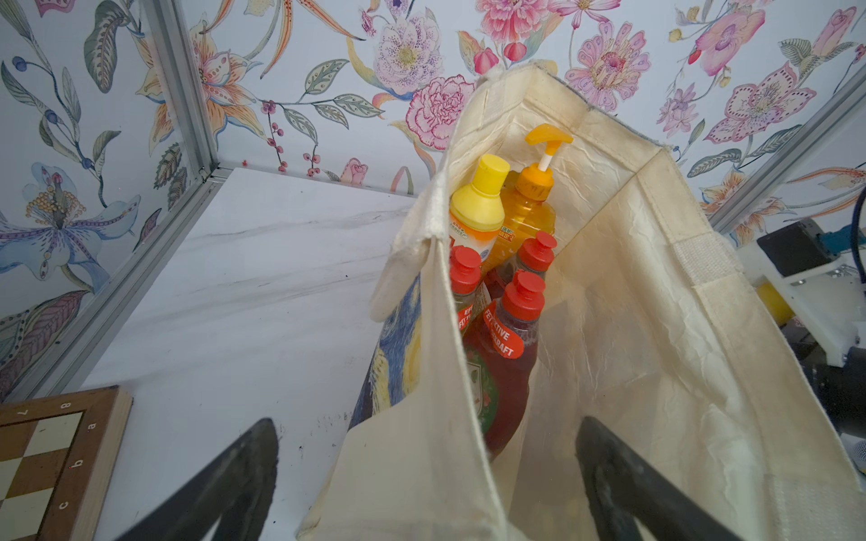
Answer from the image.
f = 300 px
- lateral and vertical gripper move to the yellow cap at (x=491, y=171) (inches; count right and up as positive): 2, 1
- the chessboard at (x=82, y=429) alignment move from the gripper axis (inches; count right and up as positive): -11, -5
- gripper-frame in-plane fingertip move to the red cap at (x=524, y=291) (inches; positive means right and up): 3, -1
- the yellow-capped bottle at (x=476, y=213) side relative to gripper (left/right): right
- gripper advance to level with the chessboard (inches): 4
